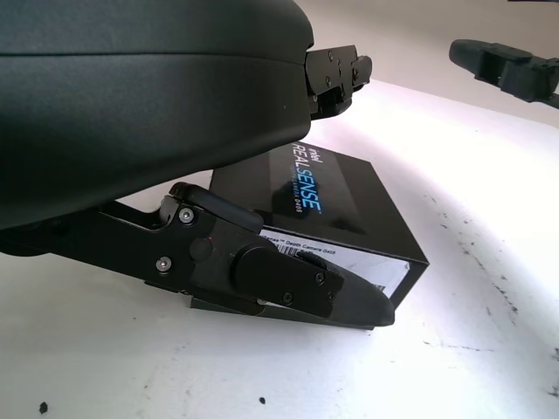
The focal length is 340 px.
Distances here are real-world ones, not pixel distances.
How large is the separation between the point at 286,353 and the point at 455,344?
0.092 m

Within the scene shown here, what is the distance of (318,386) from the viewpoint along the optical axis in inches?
5.43

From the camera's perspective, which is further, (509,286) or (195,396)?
(509,286)

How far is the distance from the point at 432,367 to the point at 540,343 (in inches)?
3.16

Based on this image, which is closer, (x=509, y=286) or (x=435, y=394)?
(x=435, y=394)

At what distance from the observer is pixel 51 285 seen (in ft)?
0.462

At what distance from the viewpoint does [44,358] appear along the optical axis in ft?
0.392

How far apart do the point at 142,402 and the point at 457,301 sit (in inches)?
6.83

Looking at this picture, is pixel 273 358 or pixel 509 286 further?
pixel 509 286

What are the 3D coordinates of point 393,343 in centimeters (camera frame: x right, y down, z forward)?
(5.5, 6.6, 16.5)

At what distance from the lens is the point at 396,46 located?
576 mm

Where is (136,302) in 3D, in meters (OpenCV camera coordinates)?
(-0.061, 0.041, 0.145)

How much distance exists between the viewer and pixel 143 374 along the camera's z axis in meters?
0.124

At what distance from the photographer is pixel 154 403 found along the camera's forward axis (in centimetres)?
11.7

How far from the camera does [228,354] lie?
0.138 metres

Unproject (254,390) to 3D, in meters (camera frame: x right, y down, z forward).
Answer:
(-0.009, 0.070, 0.130)

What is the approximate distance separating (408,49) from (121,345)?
0.619m

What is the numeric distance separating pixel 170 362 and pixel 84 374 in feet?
0.095

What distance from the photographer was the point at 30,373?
0.115 m

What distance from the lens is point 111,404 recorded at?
0.374 feet

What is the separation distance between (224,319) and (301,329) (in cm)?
3.6
